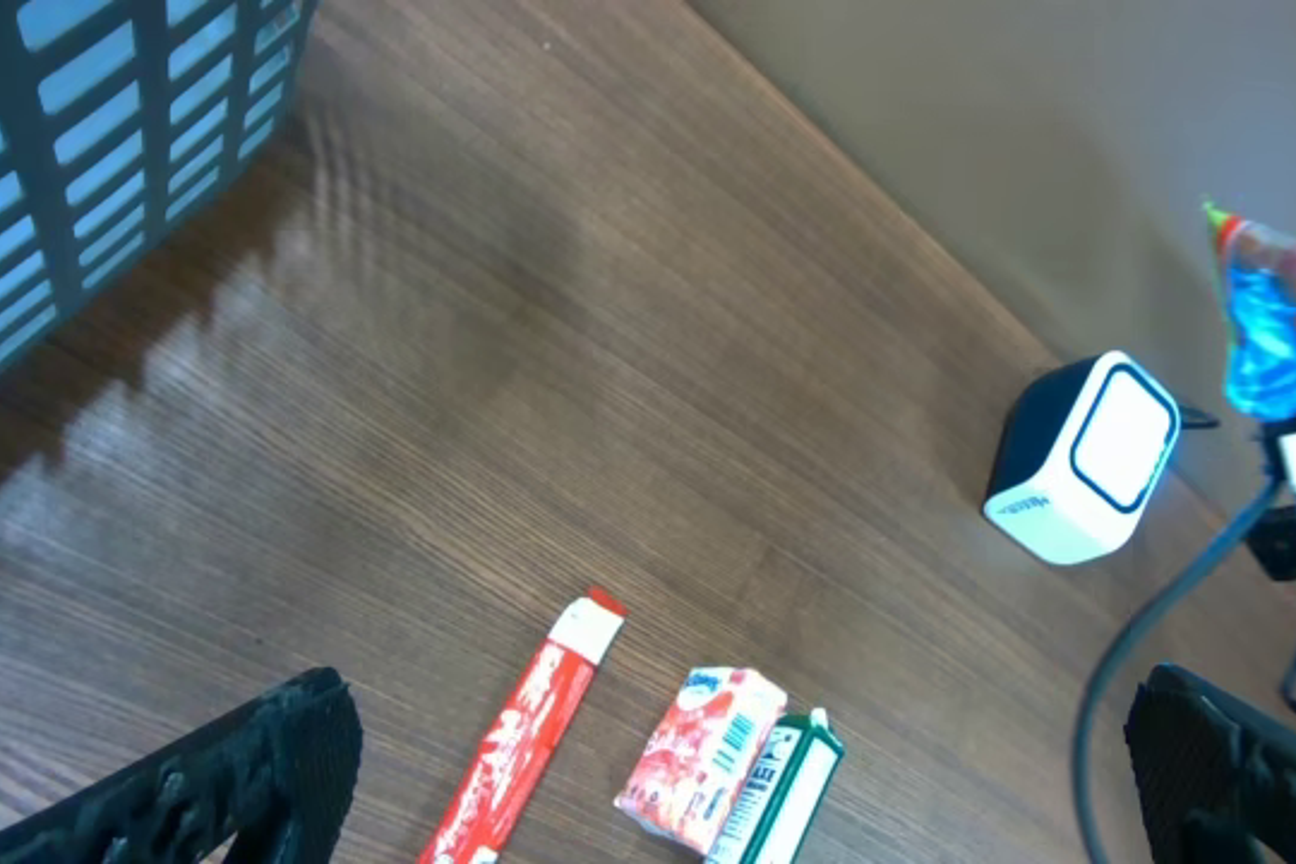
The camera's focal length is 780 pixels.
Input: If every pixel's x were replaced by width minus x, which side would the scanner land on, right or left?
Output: left
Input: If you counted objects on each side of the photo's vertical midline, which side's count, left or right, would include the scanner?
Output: right
